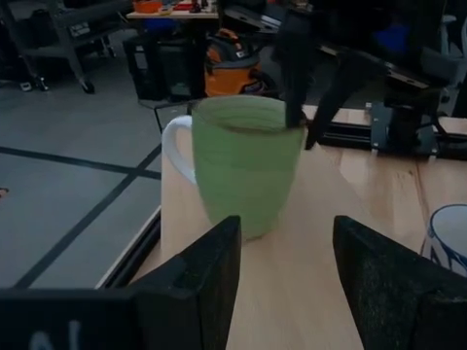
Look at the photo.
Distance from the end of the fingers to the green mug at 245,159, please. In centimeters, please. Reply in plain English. The gap from the gripper tips to the green mug at 245,159 is around 10.6cm.
